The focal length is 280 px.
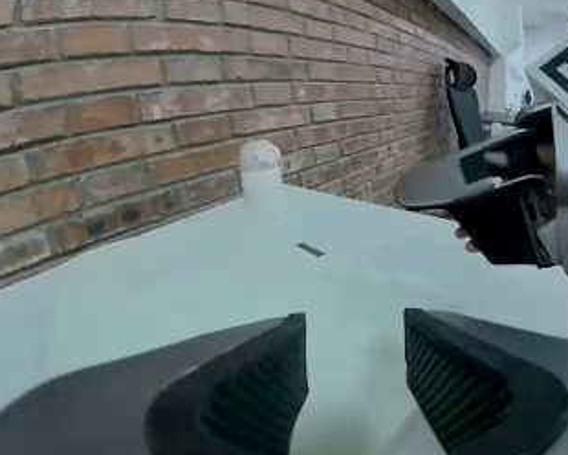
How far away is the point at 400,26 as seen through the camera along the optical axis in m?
0.862

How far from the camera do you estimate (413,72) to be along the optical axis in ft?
3.320

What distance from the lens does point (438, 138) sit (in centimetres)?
137.4

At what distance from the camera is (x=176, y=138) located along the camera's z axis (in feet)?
1.630

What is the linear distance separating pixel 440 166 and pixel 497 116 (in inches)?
96.22

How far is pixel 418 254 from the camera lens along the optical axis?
0.334 metres

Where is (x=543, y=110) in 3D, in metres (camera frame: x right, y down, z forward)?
(0.147, -0.062, 0.104)

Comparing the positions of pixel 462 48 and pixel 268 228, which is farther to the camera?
pixel 462 48

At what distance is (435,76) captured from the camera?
3.882ft

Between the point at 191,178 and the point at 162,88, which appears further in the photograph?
the point at 191,178

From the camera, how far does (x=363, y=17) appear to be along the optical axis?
712mm

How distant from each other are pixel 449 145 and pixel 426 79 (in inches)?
24.61

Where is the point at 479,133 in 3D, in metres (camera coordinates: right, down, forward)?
(1.080, -0.502, 1.227)

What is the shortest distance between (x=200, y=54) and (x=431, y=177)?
494 mm

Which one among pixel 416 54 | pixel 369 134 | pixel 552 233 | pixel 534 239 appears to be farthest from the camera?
pixel 416 54

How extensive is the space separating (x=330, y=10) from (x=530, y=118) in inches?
29.49

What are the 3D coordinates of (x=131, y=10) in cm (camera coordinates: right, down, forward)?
(-27.9, -33.9, 36.4)

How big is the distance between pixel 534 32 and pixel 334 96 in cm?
510.9

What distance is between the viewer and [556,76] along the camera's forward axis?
9.5 cm

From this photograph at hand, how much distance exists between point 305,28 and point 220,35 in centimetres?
24.8

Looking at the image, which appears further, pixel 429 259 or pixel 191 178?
pixel 191 178

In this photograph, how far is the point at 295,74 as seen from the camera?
2.043 feet

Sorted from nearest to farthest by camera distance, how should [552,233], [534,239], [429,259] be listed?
[552,233]
[534,239]
[429,259]
